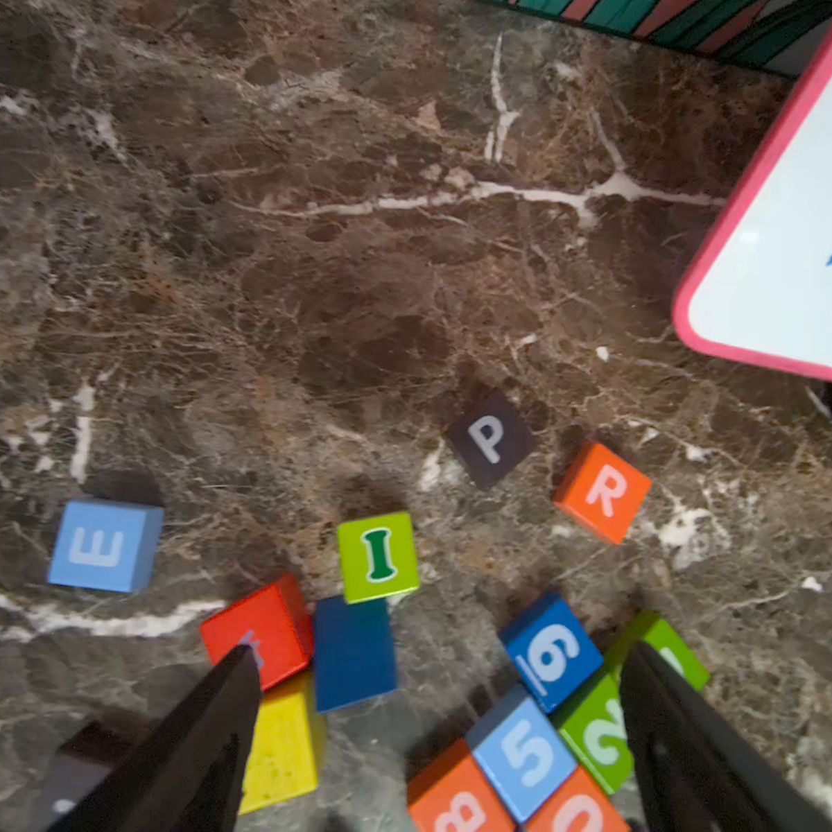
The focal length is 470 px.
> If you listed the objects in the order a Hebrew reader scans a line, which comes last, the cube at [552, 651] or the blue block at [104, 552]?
the blue block
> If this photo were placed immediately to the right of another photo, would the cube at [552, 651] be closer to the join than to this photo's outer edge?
no
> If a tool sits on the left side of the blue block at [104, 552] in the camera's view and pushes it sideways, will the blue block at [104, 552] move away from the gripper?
no
